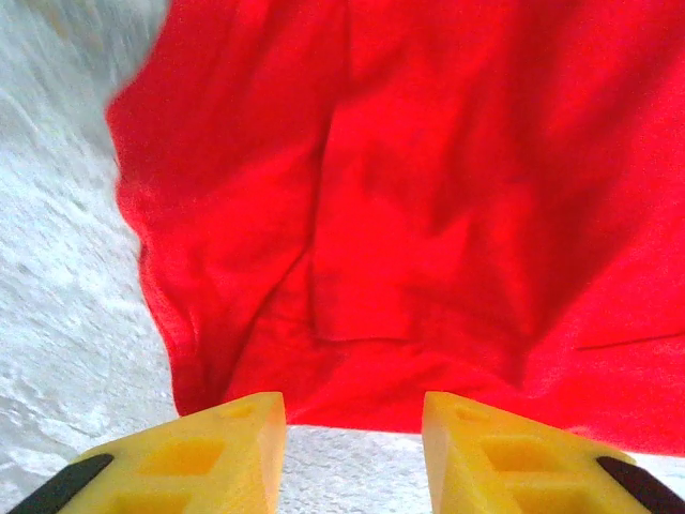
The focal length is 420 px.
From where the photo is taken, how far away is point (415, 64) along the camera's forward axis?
139mm

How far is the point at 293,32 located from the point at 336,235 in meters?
0.068

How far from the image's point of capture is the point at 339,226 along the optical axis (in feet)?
0.500

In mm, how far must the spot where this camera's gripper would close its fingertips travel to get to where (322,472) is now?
113

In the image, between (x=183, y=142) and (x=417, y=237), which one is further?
(x=417, y=237)

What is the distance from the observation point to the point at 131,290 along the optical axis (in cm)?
15.5

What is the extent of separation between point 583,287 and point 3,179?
0.207 metres

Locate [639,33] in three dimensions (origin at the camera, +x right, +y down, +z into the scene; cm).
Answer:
(9.7, -7.5, 13.9)

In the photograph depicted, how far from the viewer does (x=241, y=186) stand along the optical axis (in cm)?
14.2

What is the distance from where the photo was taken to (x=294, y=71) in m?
0.136

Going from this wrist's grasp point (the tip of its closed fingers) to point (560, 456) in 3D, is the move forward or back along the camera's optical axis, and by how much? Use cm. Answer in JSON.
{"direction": "back", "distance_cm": 2.9}

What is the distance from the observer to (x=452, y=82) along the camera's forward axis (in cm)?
14.1

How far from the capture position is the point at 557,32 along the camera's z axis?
135 millimetres

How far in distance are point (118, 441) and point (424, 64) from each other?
134 mm

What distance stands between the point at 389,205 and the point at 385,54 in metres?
0.050

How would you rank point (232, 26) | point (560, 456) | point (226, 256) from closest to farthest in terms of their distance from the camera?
1. point (560, 456)
2. point (232, 26)
3. point (226, 256)

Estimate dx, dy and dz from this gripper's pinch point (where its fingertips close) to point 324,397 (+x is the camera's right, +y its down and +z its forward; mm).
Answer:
(-10, 20, 73)

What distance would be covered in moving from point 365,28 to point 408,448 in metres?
0.170

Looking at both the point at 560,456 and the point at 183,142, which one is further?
the point at 183,142

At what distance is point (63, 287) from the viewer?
0.152 metres

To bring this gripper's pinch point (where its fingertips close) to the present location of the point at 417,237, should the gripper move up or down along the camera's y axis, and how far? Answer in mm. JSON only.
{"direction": "up", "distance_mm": 43}

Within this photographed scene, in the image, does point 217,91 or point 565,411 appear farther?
point 565,411

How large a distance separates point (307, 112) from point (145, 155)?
55 millimetres

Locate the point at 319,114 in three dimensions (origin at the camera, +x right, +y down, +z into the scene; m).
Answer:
(-0.010, -0.048, 0.141)

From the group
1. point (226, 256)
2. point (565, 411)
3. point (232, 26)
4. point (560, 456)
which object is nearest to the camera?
point (560, 456)

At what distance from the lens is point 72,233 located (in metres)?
0.147

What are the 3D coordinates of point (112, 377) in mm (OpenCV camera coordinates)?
(-93, 47, 164)
